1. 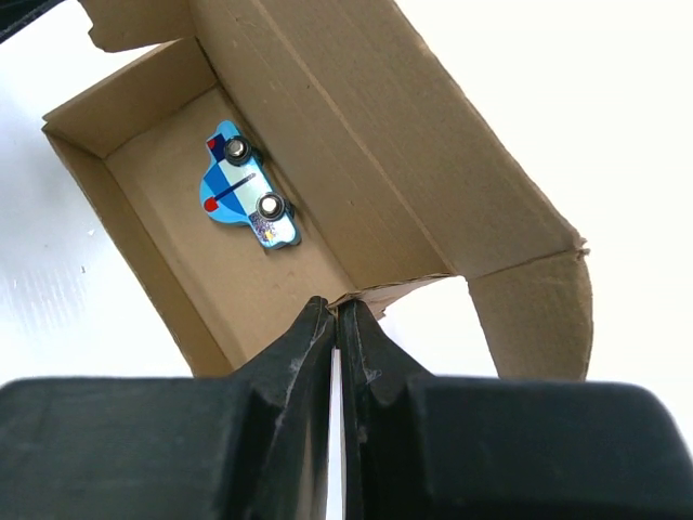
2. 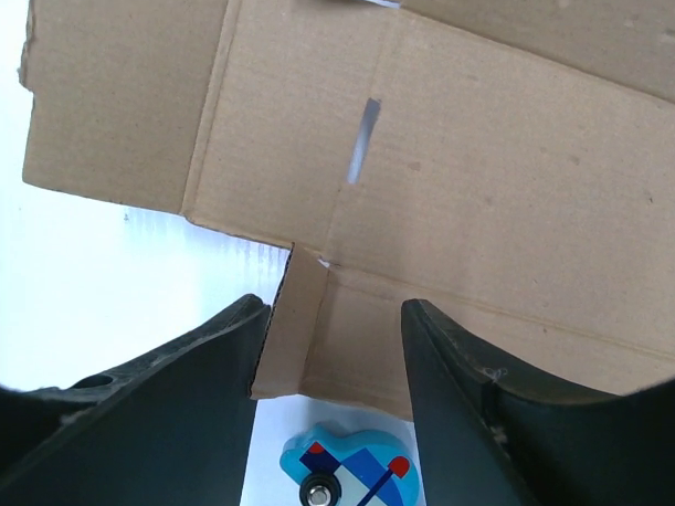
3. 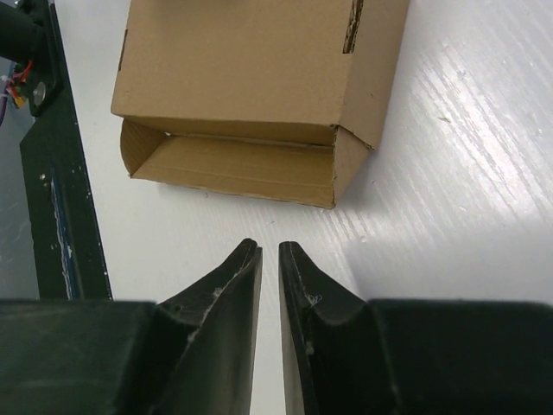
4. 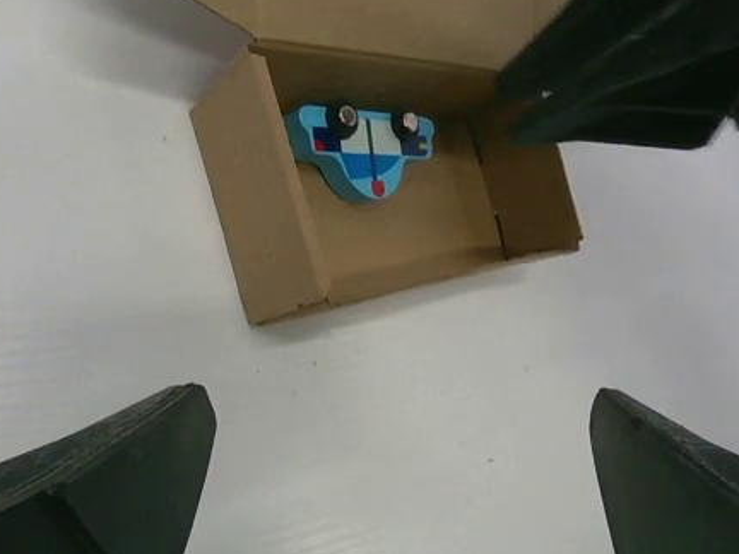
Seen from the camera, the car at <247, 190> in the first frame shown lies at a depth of 25 centimeters.
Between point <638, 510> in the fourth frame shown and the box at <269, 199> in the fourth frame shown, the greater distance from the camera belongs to the box at <269, 199> in the fourth frame shown.
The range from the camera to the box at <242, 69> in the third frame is 18 centimeters.
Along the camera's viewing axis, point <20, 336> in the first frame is 25 centimeters out.
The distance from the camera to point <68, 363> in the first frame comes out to 25 centimeters.
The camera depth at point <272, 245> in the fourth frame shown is 25 centimeters.
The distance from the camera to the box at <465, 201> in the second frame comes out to 16 centimeters.
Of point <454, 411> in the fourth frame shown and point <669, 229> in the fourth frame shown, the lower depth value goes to point <454, 411> in the fourth frame shown.
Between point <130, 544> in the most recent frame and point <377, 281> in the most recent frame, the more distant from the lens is point <377, 281> in the most recent frame.
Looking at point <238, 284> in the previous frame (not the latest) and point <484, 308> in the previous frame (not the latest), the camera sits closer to point <484, 308> in the previous frame (not the latest).
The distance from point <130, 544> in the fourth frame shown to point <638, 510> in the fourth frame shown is 9 centimeters.
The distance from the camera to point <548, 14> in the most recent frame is 35 centimeters.
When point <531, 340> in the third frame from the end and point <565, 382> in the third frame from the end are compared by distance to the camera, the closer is point <565, 382> in the third frame from the end.
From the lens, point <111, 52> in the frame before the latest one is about 35 centimeters away.
